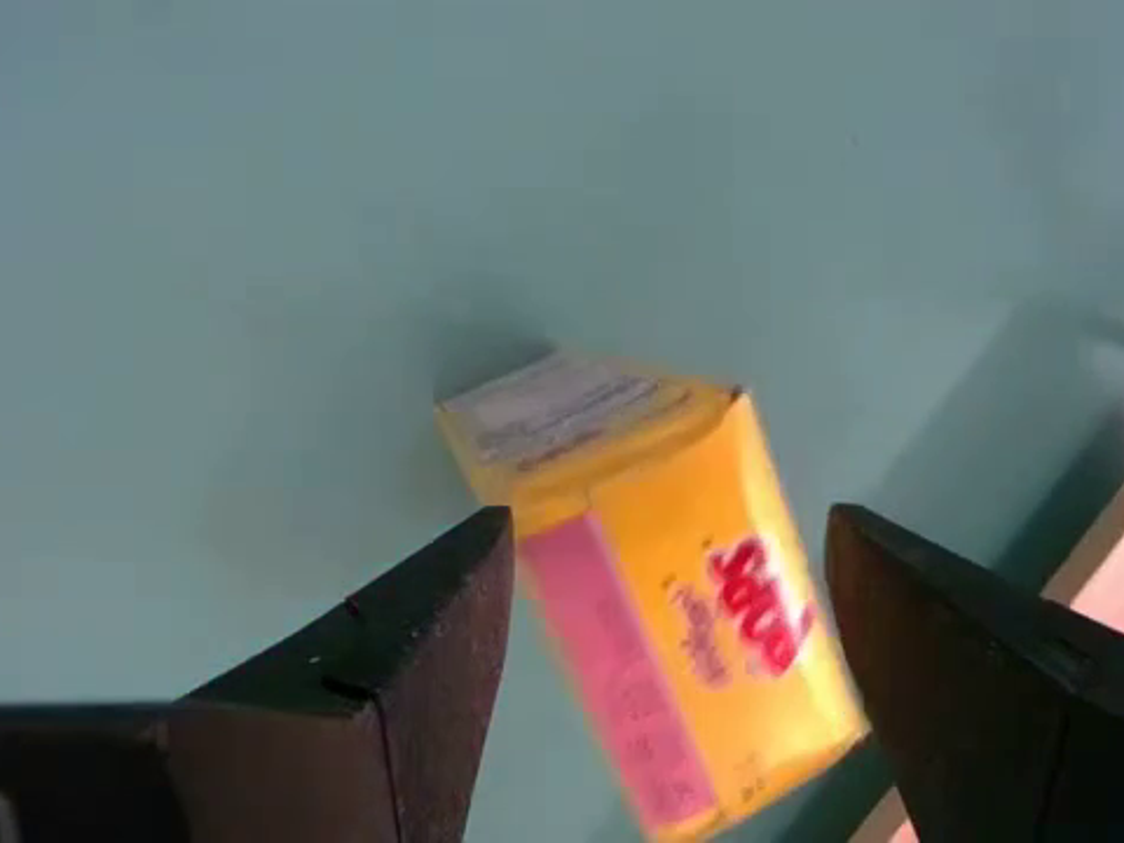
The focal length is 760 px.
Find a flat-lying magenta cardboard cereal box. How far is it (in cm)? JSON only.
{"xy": [617, 448], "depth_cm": 12.1}
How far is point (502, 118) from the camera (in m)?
0.224
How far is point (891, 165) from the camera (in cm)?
26.6
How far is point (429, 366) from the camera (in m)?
0.225
